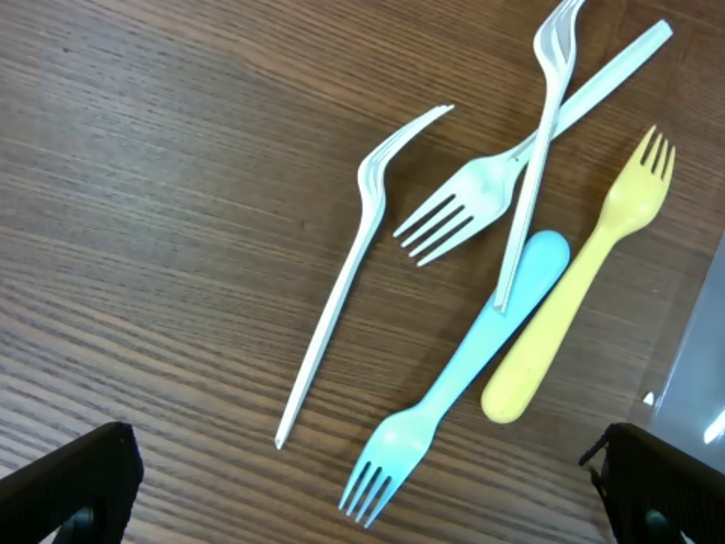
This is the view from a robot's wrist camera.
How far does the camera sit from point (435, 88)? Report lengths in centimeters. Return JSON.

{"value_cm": 22.5}

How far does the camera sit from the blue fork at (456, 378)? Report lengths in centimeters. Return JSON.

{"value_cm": 22.1}

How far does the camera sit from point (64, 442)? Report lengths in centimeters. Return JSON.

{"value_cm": 21.5}

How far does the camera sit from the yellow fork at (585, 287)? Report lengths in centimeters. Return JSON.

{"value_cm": 22.8}

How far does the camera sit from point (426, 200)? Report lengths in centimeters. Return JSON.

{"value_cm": 22.5}

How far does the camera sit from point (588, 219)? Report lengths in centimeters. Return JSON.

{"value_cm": 23.2}

